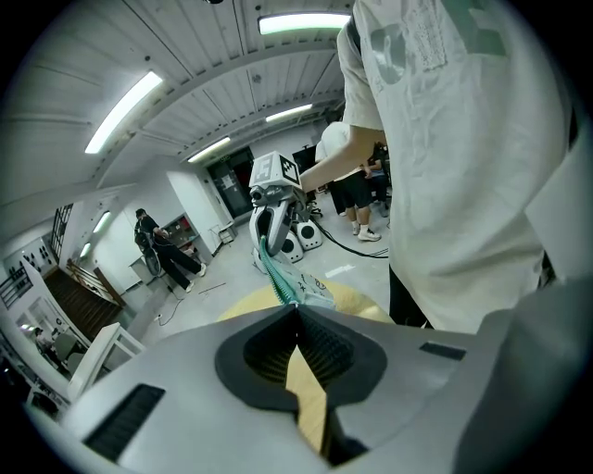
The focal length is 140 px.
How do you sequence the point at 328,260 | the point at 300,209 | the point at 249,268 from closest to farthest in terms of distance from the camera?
the point at 300,209
the point at 328,260
the point at 249,268

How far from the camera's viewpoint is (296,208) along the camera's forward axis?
0.290m

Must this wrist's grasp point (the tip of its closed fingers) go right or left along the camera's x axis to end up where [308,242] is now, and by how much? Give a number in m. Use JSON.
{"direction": "right", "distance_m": 0.182}

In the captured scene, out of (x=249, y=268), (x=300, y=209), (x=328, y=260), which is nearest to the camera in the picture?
(x=300, y=209)

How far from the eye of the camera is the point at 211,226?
3.749m

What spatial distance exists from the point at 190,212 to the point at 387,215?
418.4 cm

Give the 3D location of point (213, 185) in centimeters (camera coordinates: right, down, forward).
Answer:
(-300.8, -191.8, 461.9)

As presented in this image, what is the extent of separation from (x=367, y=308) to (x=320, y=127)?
5.935 meters

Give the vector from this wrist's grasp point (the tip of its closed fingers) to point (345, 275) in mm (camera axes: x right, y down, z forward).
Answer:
(533, 359, 1312)

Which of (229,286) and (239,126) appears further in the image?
(239,126)

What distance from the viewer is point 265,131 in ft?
13.104

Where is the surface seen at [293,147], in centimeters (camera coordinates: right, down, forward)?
(-4.6, -321.9, 452.9)

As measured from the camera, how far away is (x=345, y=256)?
165.9 centimetres

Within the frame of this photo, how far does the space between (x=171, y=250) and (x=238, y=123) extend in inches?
134.70

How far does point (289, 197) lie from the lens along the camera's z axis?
0.801 feet

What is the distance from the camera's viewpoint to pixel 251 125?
3.422m

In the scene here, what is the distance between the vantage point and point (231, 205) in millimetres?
5061

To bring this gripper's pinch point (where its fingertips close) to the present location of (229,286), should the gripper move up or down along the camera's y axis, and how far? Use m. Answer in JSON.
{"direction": "down", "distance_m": 0.714}

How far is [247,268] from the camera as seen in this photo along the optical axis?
227.2cm

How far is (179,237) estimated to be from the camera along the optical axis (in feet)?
9.267

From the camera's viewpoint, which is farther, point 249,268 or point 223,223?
point 223,223

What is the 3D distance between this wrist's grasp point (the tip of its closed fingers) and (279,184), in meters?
0.202

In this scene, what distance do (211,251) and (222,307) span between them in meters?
2.168

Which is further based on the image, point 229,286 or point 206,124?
point 206,124

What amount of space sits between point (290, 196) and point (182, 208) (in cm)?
365.3

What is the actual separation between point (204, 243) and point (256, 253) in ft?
7.102

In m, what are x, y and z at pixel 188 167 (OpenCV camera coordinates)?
(-3.193, -2.116, 3.370)
